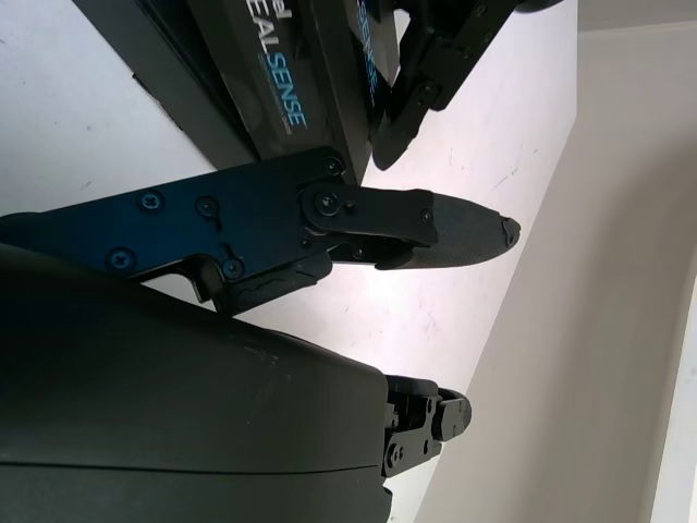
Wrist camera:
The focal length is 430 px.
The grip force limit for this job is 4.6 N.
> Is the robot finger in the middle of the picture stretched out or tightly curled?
Stretched out
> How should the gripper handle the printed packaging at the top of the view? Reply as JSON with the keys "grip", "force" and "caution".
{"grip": "hold it by opposite sides", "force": "gentle to moderate", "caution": "avoid crushing or scratching the printed faces"}
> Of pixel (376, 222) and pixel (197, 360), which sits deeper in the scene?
Pixel (376, 222)
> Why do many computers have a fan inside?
The fan moves air over hot parts to keep them from overheating.
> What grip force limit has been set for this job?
4.6 N
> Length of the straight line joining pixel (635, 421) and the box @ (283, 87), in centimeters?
Approximately 80.3 cm
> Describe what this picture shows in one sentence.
A black mechanical hand with jointed fingers is seen close up over a white surface, next to dark packaging with white and blue lettering.
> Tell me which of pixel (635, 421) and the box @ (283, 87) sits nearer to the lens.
The box @ (283, 87)
